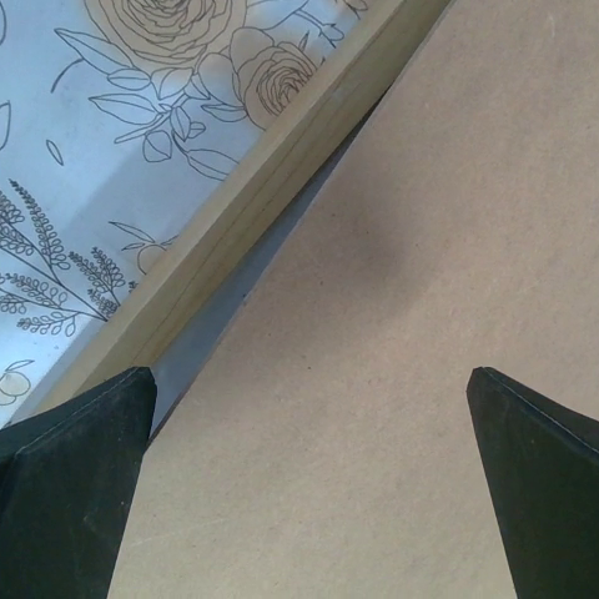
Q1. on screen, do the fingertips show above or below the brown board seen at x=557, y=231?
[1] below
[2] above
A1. [1] below

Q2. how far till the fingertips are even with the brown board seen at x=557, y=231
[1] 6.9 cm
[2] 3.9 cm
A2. [1] 6.9 cm

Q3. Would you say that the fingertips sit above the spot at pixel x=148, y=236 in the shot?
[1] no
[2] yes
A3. [1] no

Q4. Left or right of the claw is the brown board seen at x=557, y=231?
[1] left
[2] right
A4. [2] right

